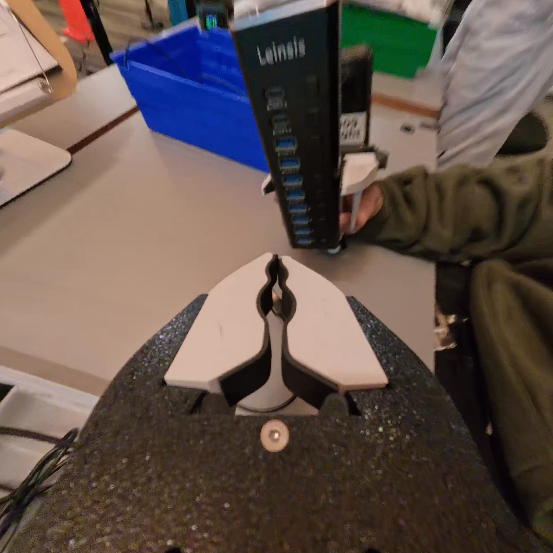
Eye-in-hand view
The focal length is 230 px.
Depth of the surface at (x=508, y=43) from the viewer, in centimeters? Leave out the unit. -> 55.5
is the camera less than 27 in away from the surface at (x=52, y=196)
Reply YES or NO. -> YES.
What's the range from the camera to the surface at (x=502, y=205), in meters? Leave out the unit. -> 0.291
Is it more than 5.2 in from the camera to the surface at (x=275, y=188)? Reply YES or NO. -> YES.
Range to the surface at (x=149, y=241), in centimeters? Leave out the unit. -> 30.2
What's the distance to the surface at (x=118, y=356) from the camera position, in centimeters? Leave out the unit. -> 22.8
